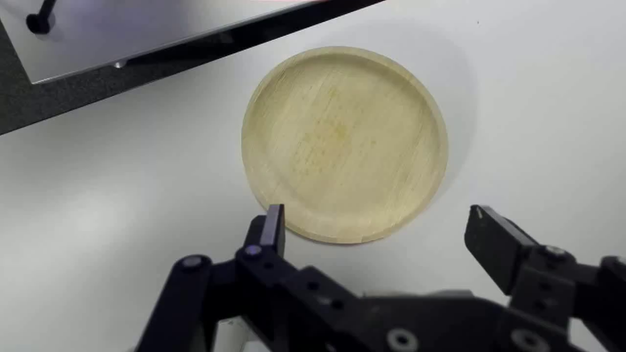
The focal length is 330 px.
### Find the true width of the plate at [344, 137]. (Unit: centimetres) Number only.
25.7

